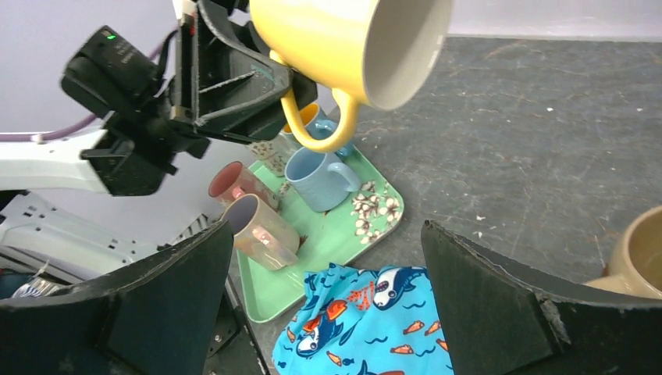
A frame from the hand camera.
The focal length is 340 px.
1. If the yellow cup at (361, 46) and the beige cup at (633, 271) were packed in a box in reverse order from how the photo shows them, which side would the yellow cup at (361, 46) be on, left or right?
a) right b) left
a
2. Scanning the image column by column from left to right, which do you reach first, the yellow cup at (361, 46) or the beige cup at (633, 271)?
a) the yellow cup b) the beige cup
a
